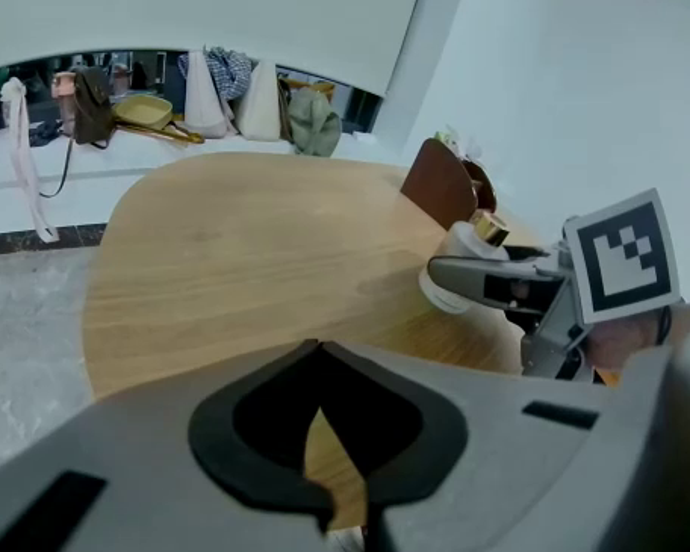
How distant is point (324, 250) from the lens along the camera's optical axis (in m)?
0.238

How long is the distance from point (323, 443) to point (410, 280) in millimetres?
176

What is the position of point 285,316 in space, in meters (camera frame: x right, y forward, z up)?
(-0.045, 0.171, -0.032)

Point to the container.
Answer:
[483, 238]

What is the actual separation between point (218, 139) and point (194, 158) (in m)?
0.330

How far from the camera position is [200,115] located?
437 mm

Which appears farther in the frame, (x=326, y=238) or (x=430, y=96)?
(x=430, y=96)

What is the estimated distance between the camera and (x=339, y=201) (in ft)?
1.068

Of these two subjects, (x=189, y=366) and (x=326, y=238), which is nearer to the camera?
(x=189, y=366)

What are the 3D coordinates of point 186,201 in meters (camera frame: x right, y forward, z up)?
(-0.180, 0.214, 0.079)

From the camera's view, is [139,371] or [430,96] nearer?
[139,371]

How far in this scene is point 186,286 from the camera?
0.507 ft

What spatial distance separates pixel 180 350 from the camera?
0.413ft

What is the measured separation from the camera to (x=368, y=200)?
36.2 cm

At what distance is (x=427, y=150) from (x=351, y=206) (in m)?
0.191

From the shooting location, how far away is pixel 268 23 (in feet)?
1.432

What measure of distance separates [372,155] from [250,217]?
85.4 centimetres

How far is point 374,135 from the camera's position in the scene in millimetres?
1026
